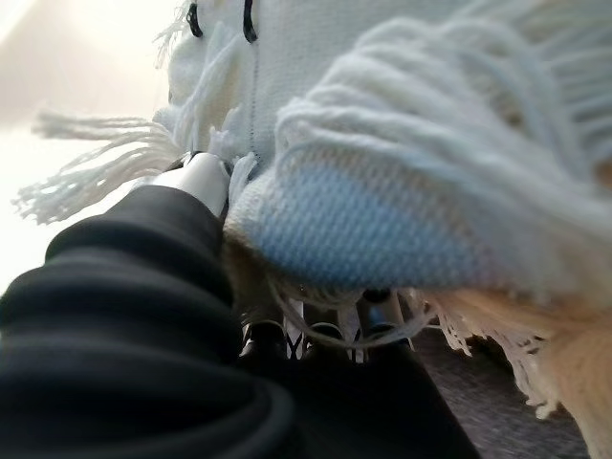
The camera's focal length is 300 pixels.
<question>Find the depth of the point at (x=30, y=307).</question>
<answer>It's roughly 1.7 inches from the lens.</answer>
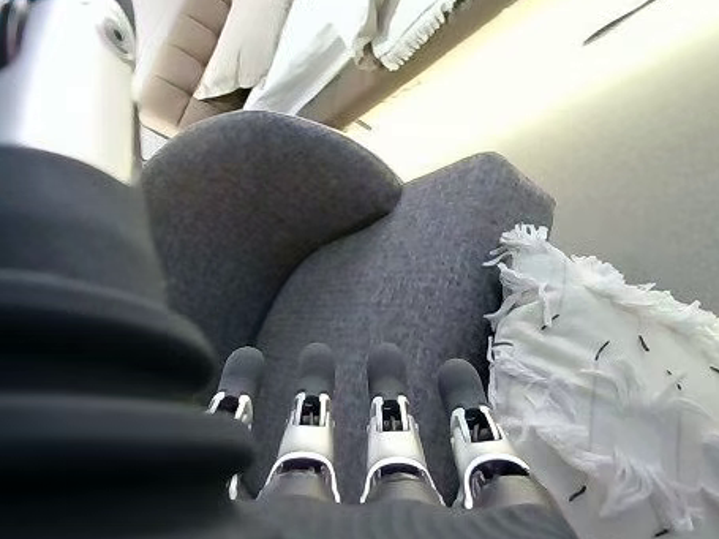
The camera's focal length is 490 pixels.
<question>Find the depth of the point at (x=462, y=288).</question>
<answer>It's roughly 23.4 inches from the lens.</answer>
